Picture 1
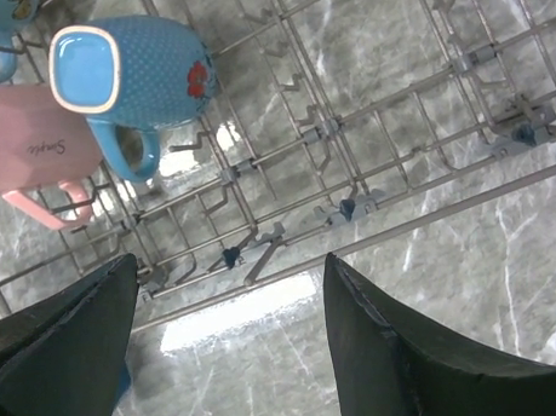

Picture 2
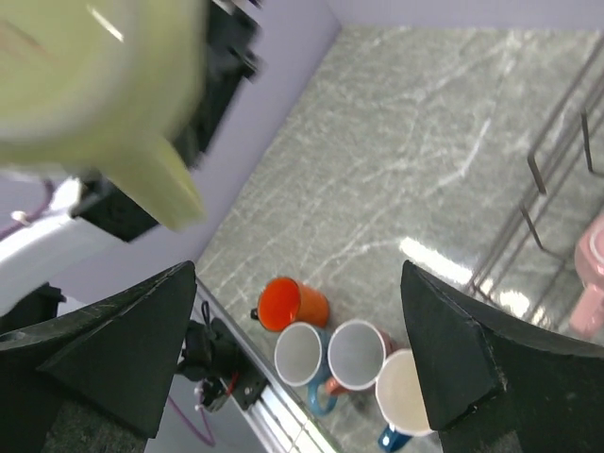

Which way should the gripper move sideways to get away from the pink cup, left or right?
left
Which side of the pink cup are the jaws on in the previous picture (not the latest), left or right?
right
